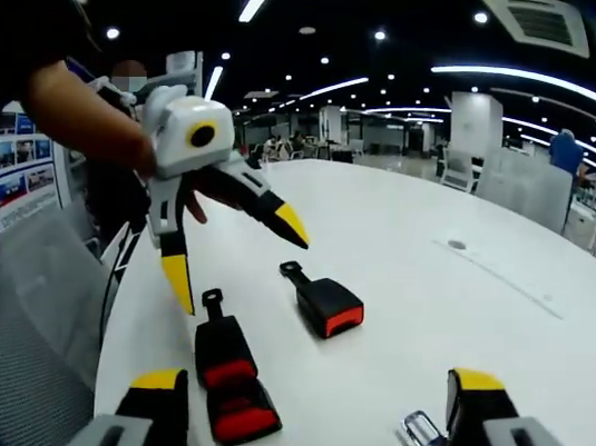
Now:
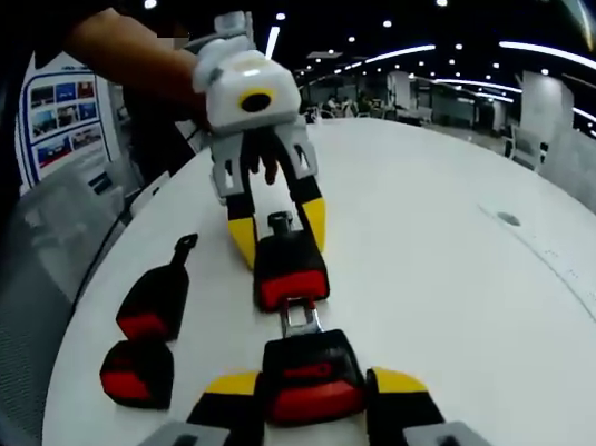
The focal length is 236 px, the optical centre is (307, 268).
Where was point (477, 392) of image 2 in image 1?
[465, 354]
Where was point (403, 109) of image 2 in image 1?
[336, 144]
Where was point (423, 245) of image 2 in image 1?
[401, 276]
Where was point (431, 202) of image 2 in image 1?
[395, 242]
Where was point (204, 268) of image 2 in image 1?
[244, 317]
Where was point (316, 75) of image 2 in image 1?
[251, 114]
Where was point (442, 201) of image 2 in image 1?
[402, 239]
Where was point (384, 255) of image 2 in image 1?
[379, 288]
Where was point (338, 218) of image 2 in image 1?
[333, 265]
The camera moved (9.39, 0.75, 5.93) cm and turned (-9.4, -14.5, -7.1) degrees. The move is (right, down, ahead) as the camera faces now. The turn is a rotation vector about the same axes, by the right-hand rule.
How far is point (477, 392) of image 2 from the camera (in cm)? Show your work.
Match in image 1: (465, 354)
Lens distortion: too large to triangulate
Estimated depth ≈ 10.1 cm
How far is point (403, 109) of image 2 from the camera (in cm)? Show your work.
Match in image 1: (336, 144)
Lens distortion: too large to triangulate
Estimated depth ≈ 401.2 cm
